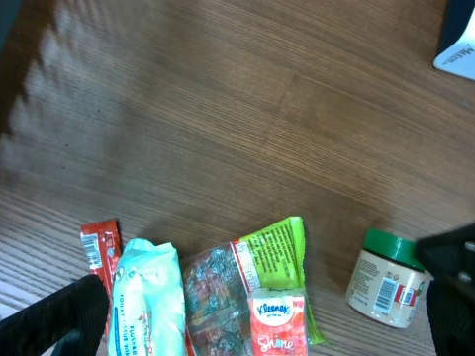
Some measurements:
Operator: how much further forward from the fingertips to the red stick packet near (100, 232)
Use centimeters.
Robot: 18.4
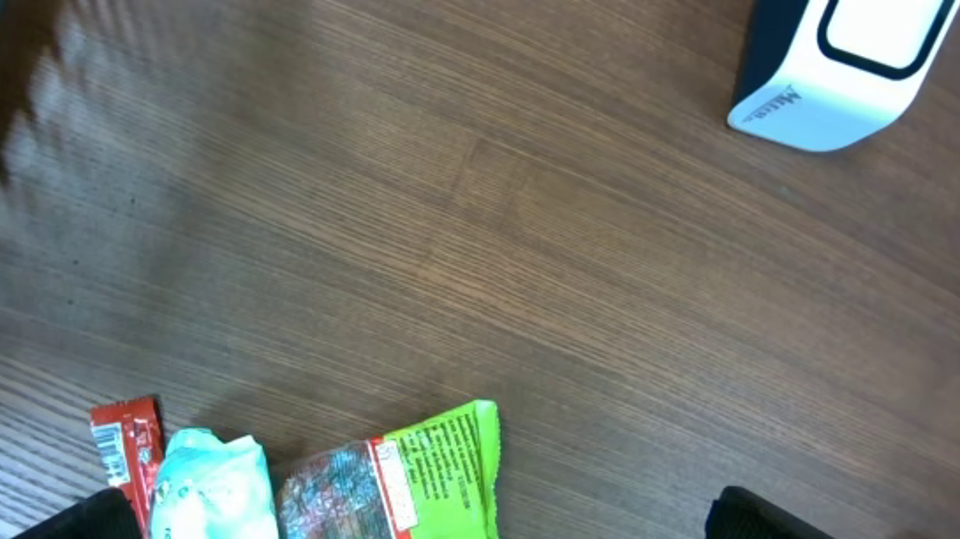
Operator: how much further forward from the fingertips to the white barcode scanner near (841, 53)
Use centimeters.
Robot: 28.4
